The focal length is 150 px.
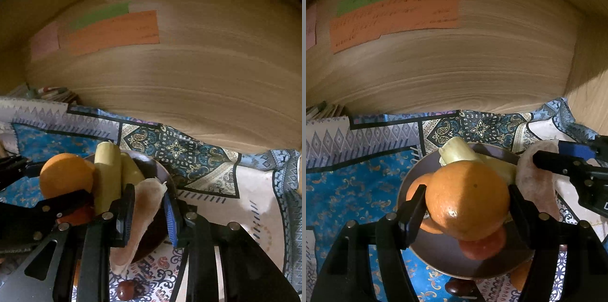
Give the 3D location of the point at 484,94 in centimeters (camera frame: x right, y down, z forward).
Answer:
(5.2, -10.9, 27.0)

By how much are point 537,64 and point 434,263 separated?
378 mm

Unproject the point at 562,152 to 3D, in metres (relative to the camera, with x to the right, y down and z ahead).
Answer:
(0.111, 0.001, 0.128)

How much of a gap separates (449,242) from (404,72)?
244 millimetres

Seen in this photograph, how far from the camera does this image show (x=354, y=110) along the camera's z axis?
0.682 ft

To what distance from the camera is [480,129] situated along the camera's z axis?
28.8 cm

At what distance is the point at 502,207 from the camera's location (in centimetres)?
8.8

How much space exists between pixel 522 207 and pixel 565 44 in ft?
1.256

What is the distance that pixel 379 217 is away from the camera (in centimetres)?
16.1

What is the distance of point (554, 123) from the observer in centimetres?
32.7

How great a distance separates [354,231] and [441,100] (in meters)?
0.240

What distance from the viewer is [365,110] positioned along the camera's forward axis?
0.711 ft

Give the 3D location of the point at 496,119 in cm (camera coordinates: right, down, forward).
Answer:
(7.7, -6.1, 27.8)

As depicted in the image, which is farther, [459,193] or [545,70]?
[545,70]

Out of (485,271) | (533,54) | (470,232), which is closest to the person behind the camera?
(470,232)

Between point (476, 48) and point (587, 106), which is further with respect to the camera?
point (587, 106)

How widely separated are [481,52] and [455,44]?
1.91 inches

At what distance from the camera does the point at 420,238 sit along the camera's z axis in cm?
13.9

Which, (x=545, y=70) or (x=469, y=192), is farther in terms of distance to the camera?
(x=545, y=70)

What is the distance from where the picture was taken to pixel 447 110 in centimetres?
26.9

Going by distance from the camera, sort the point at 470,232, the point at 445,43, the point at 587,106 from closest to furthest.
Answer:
the point at 470,232 < the point at 445,43 < the point at 587,106

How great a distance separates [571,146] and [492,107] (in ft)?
0.662

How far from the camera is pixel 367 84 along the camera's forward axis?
0.619 ft
